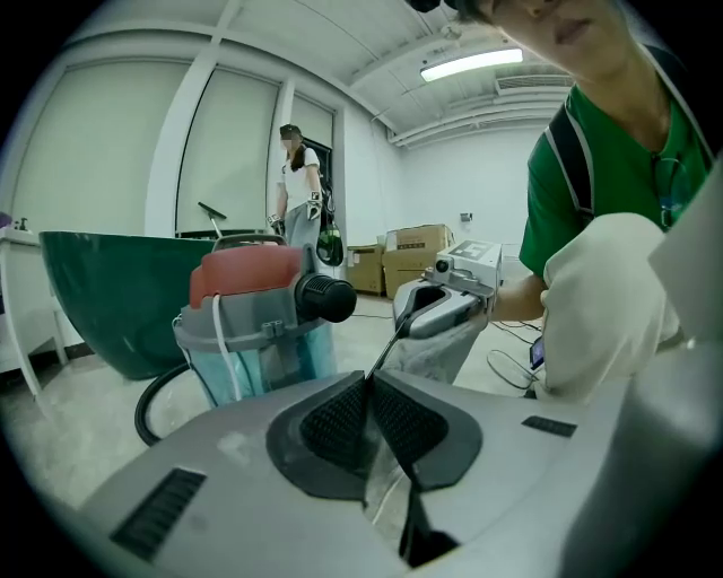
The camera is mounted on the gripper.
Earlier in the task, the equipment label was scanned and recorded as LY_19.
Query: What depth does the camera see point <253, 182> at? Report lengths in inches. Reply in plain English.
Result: The depth is 49.5 inches.
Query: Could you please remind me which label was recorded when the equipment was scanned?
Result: It was LY_19.
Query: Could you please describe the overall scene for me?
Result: This is a white-walled room with an exposed ceiling, where a person in a green top crouches close by and another in a white top and cap stands further back. A red and grey machine with a clear tank sits near a large dark green tub, and cardboard boxes are stacked by the far wall. Grey gripper jaws fill the foreground, and a similar grey device is held near the crouching person.
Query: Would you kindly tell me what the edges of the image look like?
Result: Dark, with rounded fisheye vignetting.
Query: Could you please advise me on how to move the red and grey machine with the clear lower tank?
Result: Keep it upright and steady, and take care not to snag its hose or tip out anything inside the tank.
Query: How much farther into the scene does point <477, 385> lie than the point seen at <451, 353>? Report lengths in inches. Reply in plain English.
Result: It's 12.8 inches deeper.
